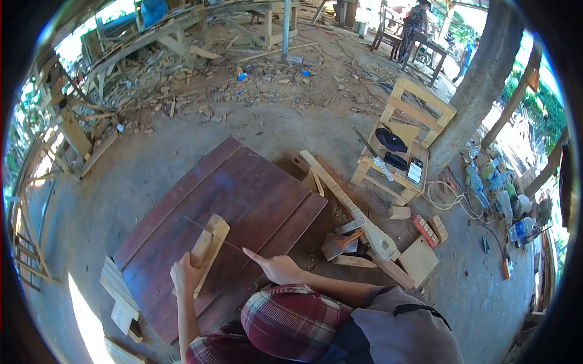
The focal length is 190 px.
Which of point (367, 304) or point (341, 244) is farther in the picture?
point (341, 244)

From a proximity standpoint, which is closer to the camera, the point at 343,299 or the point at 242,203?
the point at 343,299

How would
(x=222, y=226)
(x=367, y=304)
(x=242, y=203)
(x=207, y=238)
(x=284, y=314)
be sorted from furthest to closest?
(x=242, y=203), (x=222, y=226), (x=207, y=238), (x=367, y=304), (x=284, y=314)

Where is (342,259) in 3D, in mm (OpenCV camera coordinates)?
(211, 291, 678)

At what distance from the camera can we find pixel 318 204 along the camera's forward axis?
2.154 ft

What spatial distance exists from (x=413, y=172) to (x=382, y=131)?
0.227 meters

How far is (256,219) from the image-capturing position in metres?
0.609

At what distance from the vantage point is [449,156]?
721mm

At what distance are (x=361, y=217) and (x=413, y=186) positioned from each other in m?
0.270

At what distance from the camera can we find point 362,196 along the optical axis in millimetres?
874

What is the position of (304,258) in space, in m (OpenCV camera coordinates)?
(0.062, 0.297, 0.728)

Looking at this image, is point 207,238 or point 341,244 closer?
point 207,238

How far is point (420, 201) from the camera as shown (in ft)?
2.889

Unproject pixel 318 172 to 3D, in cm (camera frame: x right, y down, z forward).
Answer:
(14.0, -6.8, 88.7)

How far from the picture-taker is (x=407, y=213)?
30.79 inches

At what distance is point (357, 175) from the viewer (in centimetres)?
85.0

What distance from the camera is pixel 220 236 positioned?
533 mm

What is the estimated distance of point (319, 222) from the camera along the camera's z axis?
0.822 m

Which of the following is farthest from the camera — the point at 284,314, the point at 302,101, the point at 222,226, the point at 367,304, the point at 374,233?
the point at 302,101

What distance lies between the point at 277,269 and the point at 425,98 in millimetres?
890

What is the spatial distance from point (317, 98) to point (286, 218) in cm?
106.8

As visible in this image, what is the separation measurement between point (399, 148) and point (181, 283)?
866mm

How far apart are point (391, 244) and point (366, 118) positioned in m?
0.932
